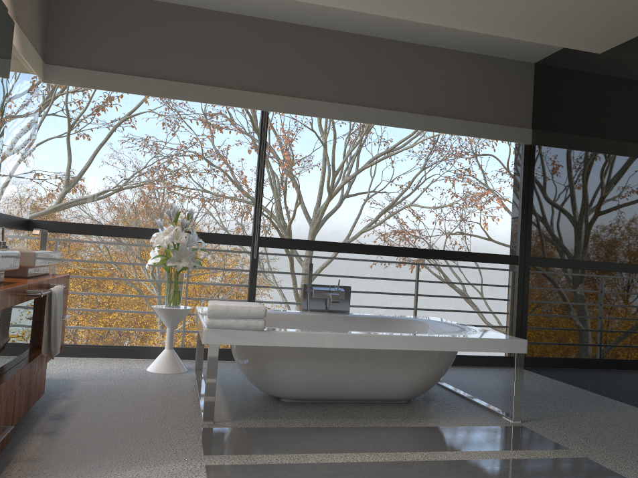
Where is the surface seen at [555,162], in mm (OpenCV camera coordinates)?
(2164, -705, 5395)

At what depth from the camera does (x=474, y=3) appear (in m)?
4.13

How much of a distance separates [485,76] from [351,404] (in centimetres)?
353

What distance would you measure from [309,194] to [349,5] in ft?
9.81

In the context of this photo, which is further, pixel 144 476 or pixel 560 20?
pixel 560 20

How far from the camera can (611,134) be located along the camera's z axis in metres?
4.70

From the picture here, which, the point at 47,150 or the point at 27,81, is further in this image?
the point at 47,150

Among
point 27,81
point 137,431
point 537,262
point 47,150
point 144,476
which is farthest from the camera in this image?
point 47,150

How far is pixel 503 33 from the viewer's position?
4616mm

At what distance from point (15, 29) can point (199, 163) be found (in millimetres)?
3118

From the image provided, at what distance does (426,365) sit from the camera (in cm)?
374

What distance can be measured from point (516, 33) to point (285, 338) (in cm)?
307

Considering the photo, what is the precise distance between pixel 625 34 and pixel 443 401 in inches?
122

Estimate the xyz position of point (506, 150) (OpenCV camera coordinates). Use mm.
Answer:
(2594, -1223, 8159)

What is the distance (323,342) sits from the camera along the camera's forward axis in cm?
333

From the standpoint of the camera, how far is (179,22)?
5.03 metres

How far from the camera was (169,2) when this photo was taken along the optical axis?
5000 mm

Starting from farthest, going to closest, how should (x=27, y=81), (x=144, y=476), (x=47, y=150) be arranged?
(x=47, y=150), (x=27, y=81), (x=144, y=476)

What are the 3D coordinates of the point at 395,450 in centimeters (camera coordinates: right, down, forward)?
(38, 104, 293)

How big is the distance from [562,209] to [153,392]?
3.73 metres

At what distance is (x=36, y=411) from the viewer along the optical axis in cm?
322

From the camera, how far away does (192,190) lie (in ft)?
22.5

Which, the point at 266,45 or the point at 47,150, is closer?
the point at 266,45
